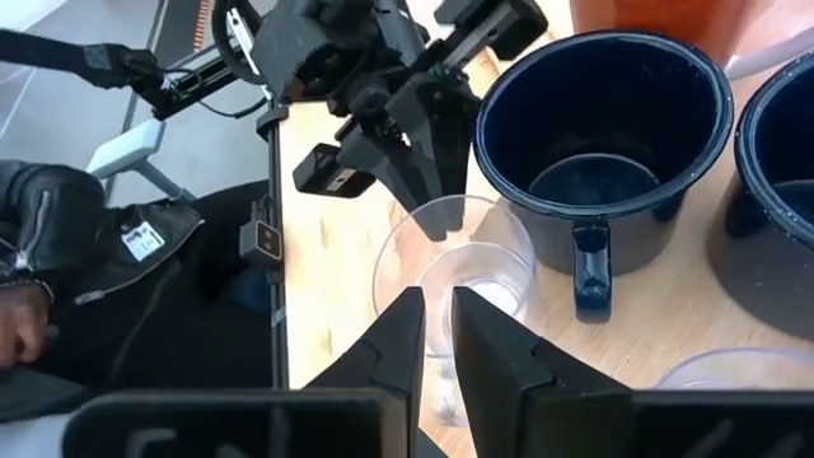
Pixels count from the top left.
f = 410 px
finger-to-navy mug at <603, 127> gap	18 cm
axial distance tip to the handle at <592, 234>	7 cm
the handle at <592, 234> left/right of gripper	Right
